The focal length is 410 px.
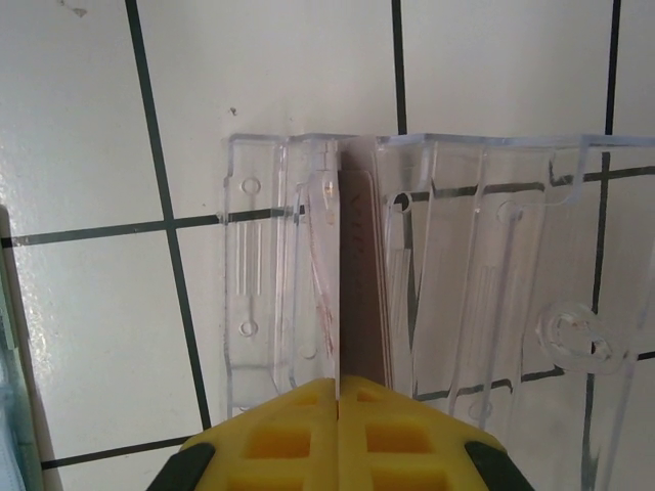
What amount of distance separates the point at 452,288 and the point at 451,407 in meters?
0.063

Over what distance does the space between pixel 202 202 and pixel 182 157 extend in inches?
0.75

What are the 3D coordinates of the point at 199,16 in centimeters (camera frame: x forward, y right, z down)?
(15.0, -4.8, -8.7)

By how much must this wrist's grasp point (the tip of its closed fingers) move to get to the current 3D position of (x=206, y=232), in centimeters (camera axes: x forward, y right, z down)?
(7.3, -5.2, -4.1)

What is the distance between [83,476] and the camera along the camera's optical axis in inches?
7.09

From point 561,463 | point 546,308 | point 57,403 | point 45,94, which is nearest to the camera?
point 45,94

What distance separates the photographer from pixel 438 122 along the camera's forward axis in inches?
6.79

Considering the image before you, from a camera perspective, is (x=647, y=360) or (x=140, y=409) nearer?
(x=140, y=409)

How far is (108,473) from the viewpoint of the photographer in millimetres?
182

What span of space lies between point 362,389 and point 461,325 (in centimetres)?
12.5

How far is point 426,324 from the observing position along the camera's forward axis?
0.623 ft

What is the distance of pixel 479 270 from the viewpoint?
0.188 meters

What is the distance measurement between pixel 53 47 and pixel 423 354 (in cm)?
19.6

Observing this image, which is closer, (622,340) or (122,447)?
(122,447)

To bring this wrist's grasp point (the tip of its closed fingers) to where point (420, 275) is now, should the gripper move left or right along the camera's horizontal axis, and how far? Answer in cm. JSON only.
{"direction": "right", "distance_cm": 4.0}

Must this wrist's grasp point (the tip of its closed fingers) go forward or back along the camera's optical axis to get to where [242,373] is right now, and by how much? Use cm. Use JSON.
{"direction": "forward", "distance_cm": 8.8}

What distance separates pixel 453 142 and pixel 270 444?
0.481ft

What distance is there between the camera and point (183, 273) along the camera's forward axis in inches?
6.64

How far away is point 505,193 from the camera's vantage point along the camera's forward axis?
0.182 metres

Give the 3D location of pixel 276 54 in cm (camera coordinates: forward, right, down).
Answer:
(15.7, -2.0, -7.6)

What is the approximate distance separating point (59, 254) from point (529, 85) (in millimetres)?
209

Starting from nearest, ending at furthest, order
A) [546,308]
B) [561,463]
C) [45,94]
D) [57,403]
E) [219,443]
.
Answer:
[219,443]
[45,94]
[57,403]
[546,308]
[561,463]

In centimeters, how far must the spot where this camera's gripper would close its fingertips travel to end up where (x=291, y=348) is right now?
9.1

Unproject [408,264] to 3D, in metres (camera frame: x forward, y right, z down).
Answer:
(0.182, 0.037, 0.007)

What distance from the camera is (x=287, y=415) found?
0.072 m

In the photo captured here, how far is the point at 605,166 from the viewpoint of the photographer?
190 millimetres

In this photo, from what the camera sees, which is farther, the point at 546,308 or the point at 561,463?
the point at 561,463
